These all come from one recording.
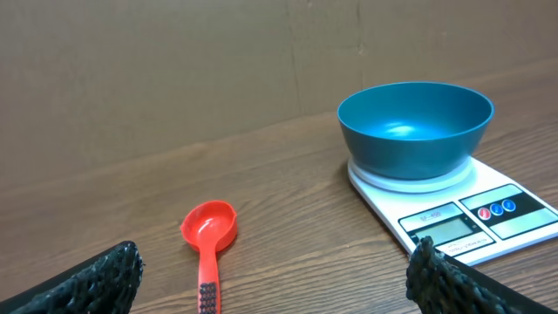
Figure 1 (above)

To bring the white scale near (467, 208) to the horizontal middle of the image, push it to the left.
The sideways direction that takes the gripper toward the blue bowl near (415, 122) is right.
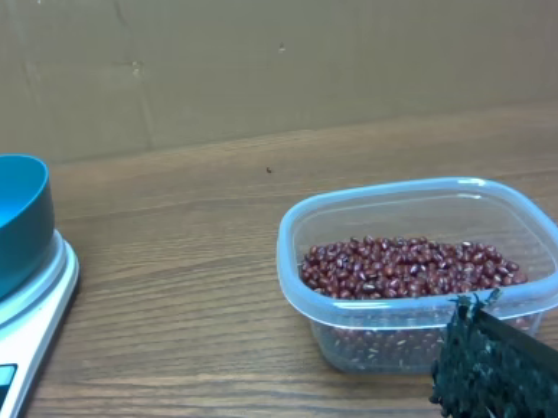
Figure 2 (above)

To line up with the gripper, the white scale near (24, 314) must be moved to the right in this image.
